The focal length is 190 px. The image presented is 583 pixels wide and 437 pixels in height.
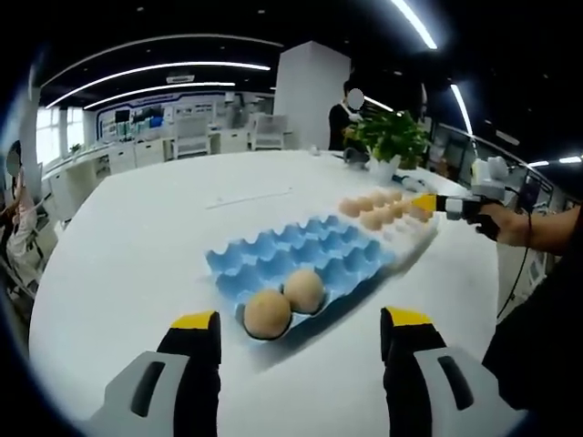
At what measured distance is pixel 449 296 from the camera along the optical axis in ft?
0.736

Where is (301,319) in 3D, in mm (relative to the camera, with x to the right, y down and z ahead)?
(4, 89, 162)

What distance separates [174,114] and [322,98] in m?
5.894

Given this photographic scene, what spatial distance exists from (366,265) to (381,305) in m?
0.061

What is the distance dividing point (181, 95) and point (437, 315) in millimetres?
7626

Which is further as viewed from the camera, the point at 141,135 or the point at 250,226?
the point at 141,135

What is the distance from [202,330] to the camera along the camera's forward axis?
0.076 m

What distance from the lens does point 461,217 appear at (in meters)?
0.238

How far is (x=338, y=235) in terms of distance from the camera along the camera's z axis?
0.978ft

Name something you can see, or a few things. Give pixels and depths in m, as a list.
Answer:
- white tray [411,238]: 0.319 m
- blue egg tray [304,259]: 0.256 m

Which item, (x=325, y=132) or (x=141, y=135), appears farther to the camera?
(x=325, y=132)

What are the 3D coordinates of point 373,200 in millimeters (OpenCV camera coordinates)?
(174, -49, 422)

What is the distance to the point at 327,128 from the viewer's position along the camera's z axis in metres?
2.977

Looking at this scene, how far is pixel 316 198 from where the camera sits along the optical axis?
1.636 ft

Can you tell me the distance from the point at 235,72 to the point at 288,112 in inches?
142.52

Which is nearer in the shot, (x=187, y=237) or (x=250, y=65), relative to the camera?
(x=187, y=237)

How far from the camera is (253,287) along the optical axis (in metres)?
0.206

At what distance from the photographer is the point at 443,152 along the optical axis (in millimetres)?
4533
